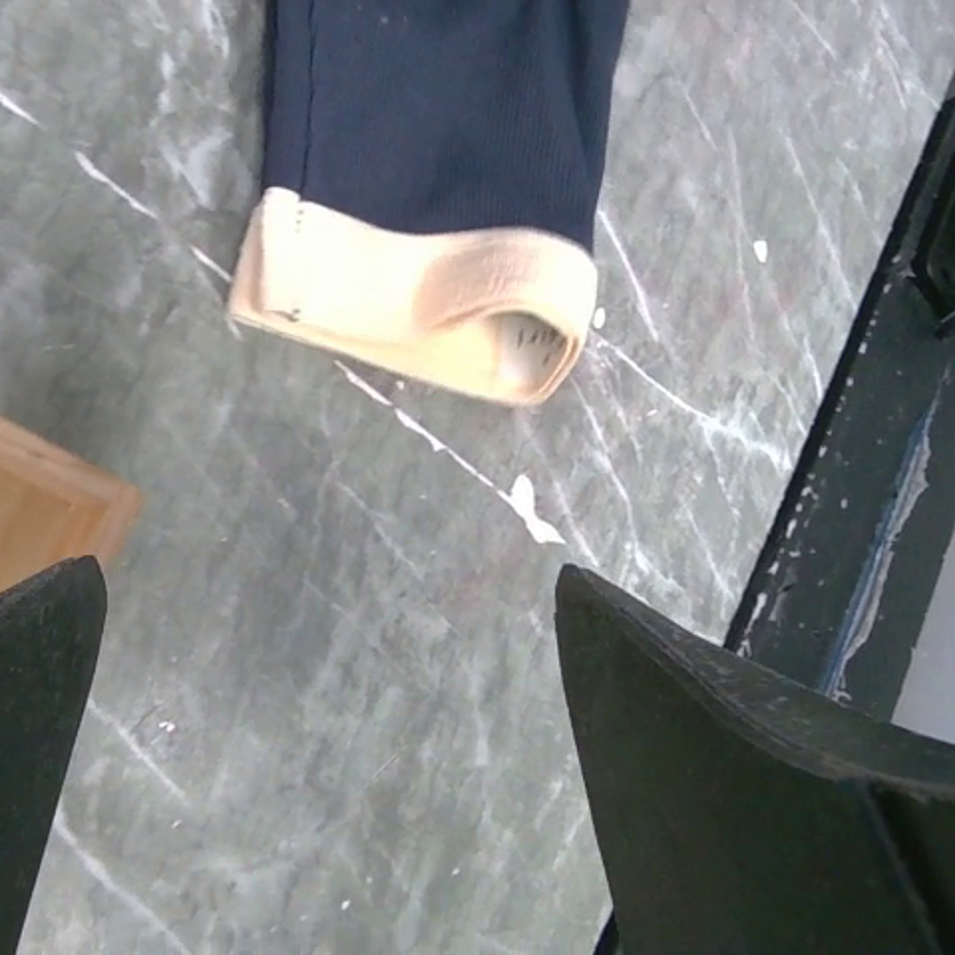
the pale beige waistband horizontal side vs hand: right
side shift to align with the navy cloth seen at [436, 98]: 0.03 metres right
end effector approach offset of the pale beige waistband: 0.14 metres
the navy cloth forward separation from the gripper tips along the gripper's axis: 0.21 metres
